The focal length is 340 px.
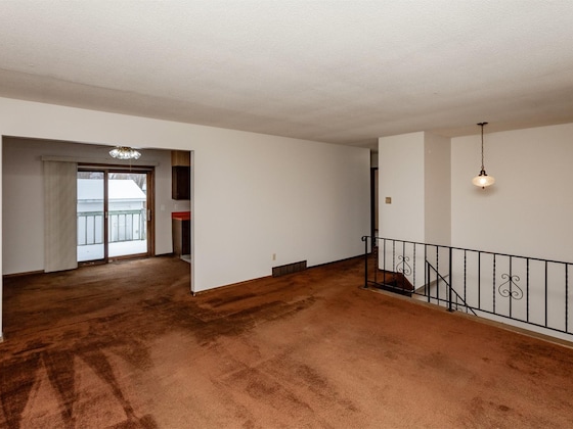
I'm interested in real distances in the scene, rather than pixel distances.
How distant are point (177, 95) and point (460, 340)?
154 inches

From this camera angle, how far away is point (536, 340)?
3510 mm

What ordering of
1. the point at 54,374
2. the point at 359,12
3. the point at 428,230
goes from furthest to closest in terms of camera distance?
the point at 428,230 → the point at 54,374 → the point at 359,12

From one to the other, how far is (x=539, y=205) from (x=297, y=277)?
4.13m

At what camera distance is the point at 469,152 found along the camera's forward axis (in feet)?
20.2

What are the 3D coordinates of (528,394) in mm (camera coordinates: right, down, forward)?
(1856, 1385, 2596)

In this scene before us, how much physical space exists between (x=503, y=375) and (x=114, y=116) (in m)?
5.02

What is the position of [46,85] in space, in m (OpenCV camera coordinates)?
(-2.26, -1.22, 3.18)

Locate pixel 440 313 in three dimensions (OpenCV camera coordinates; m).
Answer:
(1.98, 1.27, 4.35)

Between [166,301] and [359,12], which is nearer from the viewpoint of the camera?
[359,12]

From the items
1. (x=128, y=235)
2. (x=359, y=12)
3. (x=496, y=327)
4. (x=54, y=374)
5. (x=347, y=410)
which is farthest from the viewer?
(x=128, y=235)

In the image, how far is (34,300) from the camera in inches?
192

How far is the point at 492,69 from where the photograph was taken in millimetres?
2796

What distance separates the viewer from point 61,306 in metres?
4.64

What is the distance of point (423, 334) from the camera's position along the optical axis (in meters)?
3.70

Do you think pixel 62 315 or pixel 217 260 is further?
pixel 217 260

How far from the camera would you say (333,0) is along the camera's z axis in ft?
5.87

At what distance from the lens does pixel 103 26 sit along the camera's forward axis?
81.2 inches

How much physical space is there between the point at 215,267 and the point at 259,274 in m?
0.94

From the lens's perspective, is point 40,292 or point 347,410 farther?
point 40,292

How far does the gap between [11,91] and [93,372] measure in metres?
2.84

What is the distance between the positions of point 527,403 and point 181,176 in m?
7.18

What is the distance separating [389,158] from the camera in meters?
6.10
